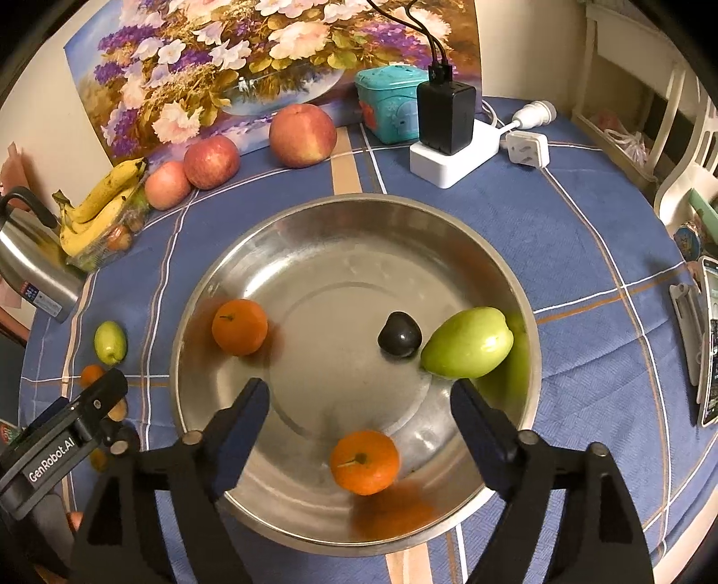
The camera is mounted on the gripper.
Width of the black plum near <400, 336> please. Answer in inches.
The real-world width of the black plum near <400, 336> is close to 1.0 inches.
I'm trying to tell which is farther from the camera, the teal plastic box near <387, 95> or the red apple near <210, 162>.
Of the teal plastic box near <387, 95> and the red apple near <210, 162>, the more remote from the camera is the red apple.
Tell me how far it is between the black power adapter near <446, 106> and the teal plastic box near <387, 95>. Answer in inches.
From the black power adapter near <446, 106> to the teal plastic box near <387, 95> it is 3.4 inches.
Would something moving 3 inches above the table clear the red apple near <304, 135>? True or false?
true
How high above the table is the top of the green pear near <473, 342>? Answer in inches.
Measured up from the table, the highest point of the green pear near <473, 342> is at 1.4 inches.
